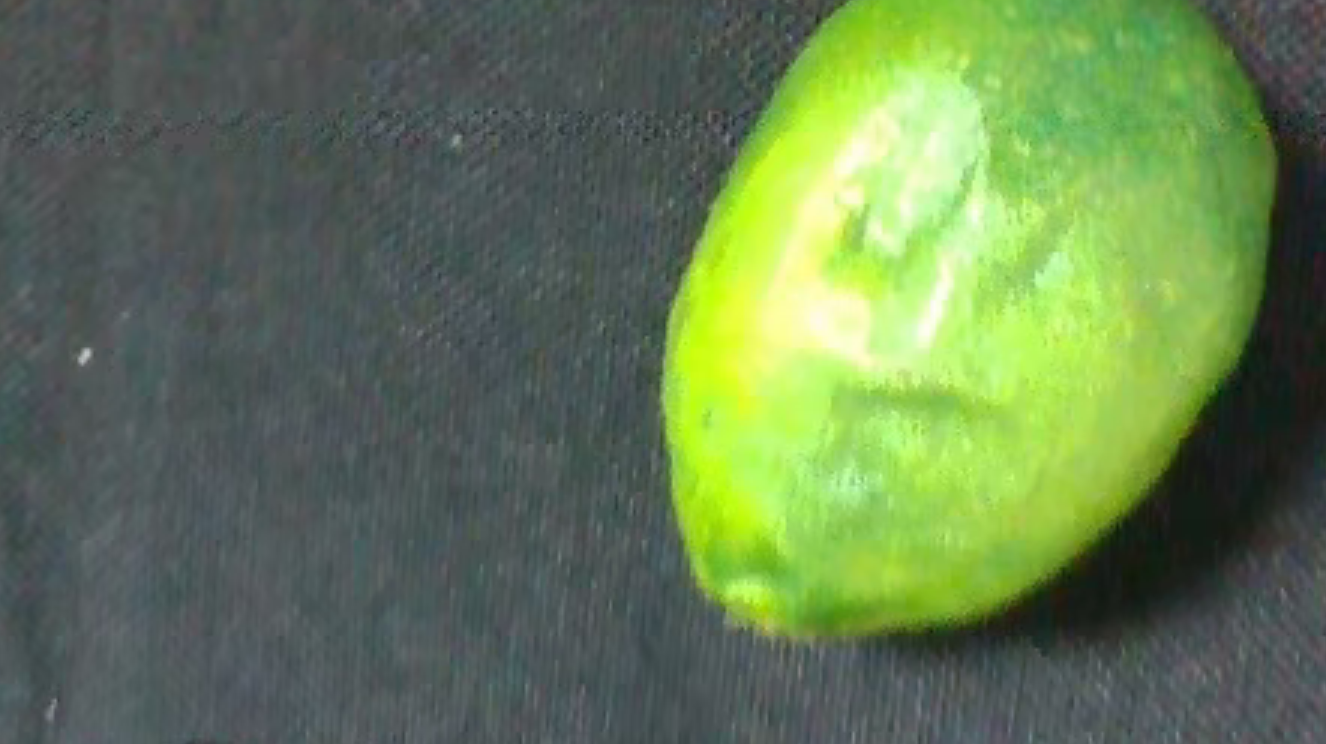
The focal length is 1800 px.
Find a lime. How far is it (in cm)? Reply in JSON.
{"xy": [973, 289], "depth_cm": 19.0}
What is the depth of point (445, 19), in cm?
25.8
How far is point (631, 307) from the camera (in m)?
0.256
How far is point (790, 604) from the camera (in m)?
0.212
